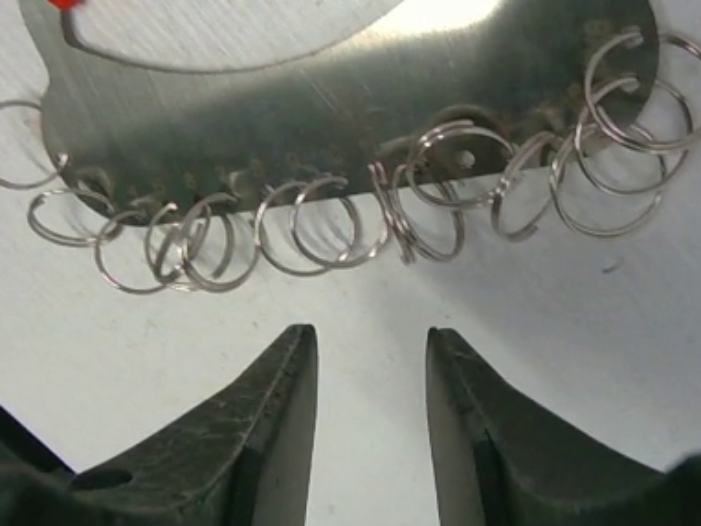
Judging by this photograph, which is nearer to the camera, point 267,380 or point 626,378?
point 267,380

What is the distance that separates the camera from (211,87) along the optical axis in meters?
0.168

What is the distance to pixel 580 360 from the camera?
0.562ft

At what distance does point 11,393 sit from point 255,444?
219 mm

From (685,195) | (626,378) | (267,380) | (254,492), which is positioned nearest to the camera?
(254,492)

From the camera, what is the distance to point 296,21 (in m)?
0.152

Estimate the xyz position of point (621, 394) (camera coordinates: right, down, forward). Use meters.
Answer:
(0.066, 0.032, 0.173)

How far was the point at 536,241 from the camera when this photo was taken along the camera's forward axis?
0.159 metres

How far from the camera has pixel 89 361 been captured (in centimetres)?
24.3

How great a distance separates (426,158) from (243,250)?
60 mm

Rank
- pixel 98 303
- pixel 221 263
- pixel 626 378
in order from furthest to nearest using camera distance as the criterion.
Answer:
1. pixel 98 303
2. pixel 221 263
3. pixel 626 378

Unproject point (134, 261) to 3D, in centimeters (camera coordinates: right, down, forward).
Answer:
(-6.1, -0.1, 20.9)

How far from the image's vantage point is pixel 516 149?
0.487ft

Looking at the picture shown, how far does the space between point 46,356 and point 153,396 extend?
1.65 inches

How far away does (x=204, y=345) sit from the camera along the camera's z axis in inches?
8.55

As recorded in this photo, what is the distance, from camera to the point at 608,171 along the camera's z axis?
144 millimetres

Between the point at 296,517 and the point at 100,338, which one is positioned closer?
the point at 296,517

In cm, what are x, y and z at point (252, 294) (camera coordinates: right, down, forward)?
(-2.7, 0.8, 19.9)

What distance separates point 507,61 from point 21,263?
0.538ft

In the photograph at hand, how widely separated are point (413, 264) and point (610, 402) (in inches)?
2.32

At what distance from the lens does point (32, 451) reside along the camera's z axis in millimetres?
296

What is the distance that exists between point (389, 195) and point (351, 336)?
4.6cm

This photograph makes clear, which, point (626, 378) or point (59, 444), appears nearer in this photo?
point (626, 378)
